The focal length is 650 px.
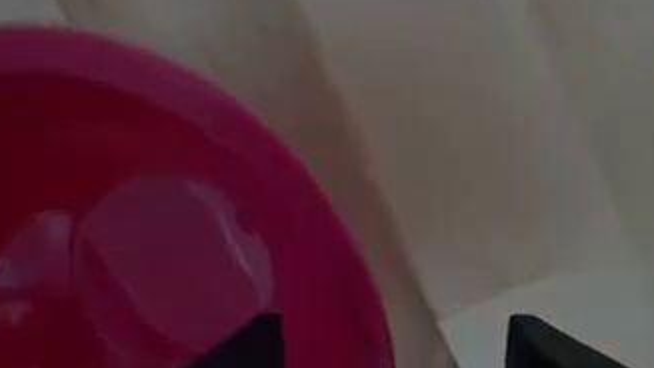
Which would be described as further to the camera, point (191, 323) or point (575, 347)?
point (191, 323)

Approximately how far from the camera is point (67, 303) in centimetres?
13.3

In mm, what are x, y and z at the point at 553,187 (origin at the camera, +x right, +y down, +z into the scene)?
(42, 1, 122)

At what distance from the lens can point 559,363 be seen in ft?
0.27

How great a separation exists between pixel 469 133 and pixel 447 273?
0.093 feet

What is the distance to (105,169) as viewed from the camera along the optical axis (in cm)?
12.5

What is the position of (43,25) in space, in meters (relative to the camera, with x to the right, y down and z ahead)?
(-0.058, -0.032, 0.135)

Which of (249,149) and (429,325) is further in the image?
(429,325)

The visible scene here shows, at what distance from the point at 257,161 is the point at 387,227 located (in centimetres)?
3.6

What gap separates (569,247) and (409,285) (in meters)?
0.03

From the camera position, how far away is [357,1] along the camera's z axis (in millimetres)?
121

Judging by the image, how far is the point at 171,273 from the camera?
132 mm

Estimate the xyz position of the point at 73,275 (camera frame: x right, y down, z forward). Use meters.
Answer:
(-0.052, 0.019, 0.133)

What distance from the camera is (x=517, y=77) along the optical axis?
119 millimetres

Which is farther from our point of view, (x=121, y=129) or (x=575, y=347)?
(x=121, y=129)

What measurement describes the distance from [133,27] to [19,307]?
0.200 feet

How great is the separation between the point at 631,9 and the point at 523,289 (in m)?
0.06

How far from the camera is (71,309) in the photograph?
133mm

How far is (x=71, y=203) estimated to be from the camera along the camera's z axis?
0.420ft

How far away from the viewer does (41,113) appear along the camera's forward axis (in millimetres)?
114
